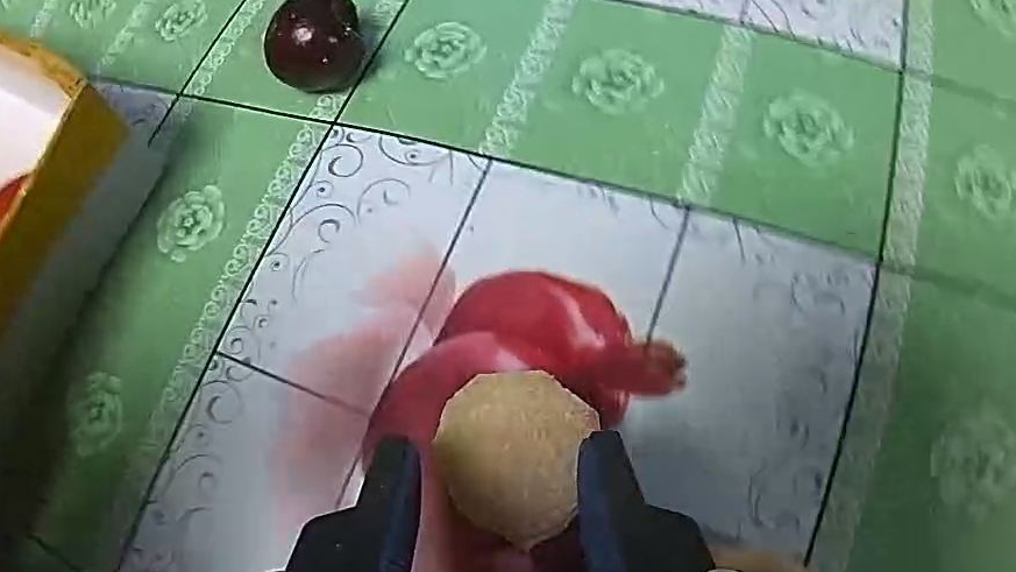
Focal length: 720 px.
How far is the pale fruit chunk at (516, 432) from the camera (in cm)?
13.4
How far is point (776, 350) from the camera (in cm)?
14.3
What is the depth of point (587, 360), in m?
0.15
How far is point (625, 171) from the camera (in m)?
0.17
